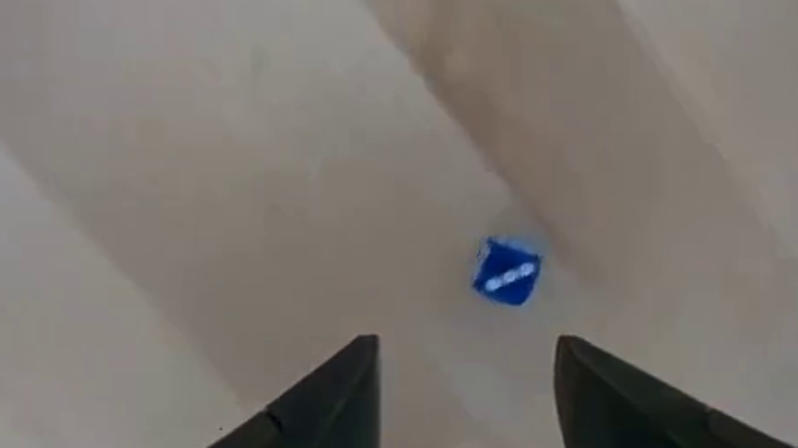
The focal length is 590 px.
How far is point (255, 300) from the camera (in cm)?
15.4
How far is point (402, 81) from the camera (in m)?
0.142
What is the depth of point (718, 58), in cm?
14.2
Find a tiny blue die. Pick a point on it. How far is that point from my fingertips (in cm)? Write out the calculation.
Where the fingertips would meet: pixel (477, 362), depth ≈ 10.9 cm
Tiny blue die: pixel (506, 273), depth ≈ 14.8 cm
Ahead = object depth - fingertip depth = 14.8 - 10.9 = 3.9 cm
Right of the fingertips ≈ 1.1 cm
Down from the fingertips ≈ -1.6 cm
Distance = √(ahead² + right² + down²) = √(3.9² + 1.1² + (-1.6)²) = 4.4 cm
